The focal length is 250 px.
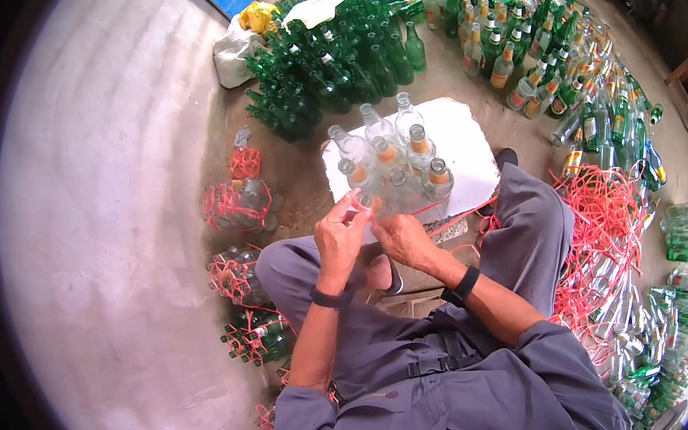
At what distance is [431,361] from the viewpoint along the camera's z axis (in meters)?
0.328

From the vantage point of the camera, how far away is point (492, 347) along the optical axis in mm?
330

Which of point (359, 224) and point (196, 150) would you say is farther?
point (196, 150)

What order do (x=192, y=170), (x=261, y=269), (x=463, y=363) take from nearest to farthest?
(x=463, y=363)
(x=261, y=269)
(x=192, y=170)

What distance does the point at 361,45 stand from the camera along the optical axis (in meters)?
0.800

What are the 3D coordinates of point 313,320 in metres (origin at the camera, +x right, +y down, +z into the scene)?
(-0.052, 0.166, 0.368)

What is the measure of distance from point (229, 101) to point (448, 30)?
119.2 cm

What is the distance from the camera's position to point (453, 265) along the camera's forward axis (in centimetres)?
34.7

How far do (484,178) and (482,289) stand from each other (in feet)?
1.182

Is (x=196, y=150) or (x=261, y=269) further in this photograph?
(x=196, y=150)

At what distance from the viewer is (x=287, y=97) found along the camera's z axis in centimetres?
80.7

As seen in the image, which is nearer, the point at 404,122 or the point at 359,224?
the point at 359,224

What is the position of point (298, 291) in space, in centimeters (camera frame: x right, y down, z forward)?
(-9.0, 14.5, 45.3)

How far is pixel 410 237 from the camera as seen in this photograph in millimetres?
373

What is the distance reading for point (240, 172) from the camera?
43.51 inches

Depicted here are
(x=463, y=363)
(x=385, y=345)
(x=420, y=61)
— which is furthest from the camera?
(x=420, y=61)

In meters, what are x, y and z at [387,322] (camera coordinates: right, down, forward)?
(0.088, 0.229, 0.483)

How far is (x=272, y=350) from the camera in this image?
0.766 meters

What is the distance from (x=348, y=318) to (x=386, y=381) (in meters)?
0.165

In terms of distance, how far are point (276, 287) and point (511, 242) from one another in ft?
1.414

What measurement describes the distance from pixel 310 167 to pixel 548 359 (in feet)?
3.155

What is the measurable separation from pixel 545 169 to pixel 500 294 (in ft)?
2.136

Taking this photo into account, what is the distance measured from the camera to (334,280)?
1.241 ft
